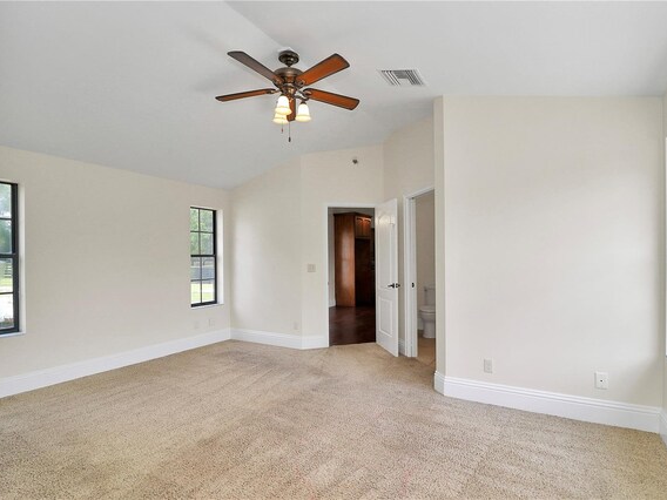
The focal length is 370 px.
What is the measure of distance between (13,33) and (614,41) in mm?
3838

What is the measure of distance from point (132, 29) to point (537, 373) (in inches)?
160

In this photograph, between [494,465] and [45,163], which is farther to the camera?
[45,163]

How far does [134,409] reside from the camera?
3.22 meters

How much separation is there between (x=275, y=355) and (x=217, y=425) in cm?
200

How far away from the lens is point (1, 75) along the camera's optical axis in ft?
8.97

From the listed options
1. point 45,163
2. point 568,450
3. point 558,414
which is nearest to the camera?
point 568,450

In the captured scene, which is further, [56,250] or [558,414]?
[56,250]

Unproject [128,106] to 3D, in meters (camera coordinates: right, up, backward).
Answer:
(-1.87, 1.32, -3.38)

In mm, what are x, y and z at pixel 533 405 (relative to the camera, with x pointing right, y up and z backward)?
(1678, -1303, -3064)

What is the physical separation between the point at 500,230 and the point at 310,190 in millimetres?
2812

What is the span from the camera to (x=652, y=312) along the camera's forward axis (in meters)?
2.73

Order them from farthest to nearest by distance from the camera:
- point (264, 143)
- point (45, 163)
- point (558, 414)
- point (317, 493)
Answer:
point (264, 143), point (45, 163), point (558, 414), point (317, 493)

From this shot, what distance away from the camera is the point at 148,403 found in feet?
11.0

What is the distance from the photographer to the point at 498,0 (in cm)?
208

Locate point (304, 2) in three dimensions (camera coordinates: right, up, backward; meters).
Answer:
(-0.18, 1.56, -2.32)

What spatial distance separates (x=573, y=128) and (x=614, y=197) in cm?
64

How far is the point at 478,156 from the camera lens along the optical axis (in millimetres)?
3271

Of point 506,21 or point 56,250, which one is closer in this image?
point 506,21

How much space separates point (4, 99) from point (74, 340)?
245 centimetres

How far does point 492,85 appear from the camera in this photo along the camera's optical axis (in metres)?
3.03

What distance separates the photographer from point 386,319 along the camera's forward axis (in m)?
5.08

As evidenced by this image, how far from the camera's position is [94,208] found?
423 cm
